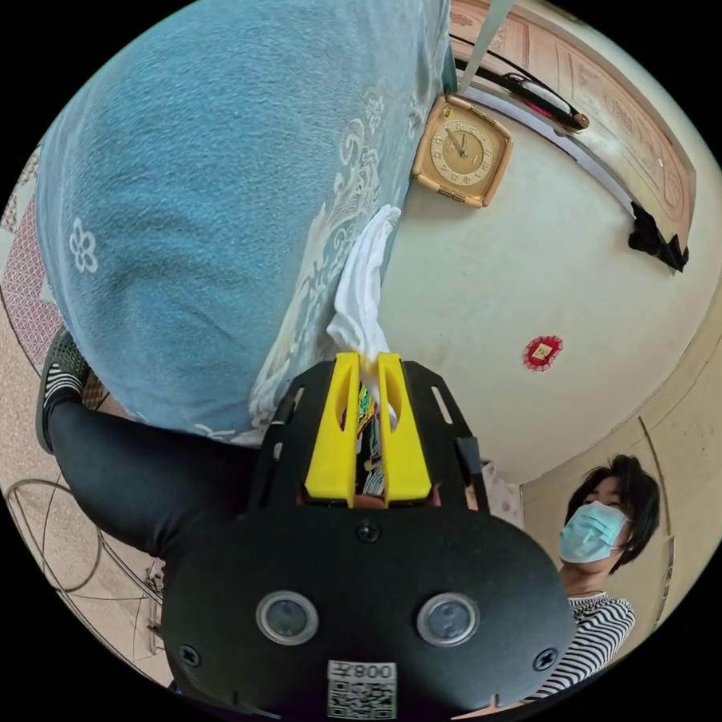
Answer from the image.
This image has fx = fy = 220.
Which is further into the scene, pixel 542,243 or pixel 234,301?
Pixel 542,243.
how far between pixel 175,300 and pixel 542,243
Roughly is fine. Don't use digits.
One thousand six hundred fifty-seven millimetres.
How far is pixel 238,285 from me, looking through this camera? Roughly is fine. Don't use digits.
One hundred four millimetres.
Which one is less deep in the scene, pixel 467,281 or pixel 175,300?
Pixel 175,300.
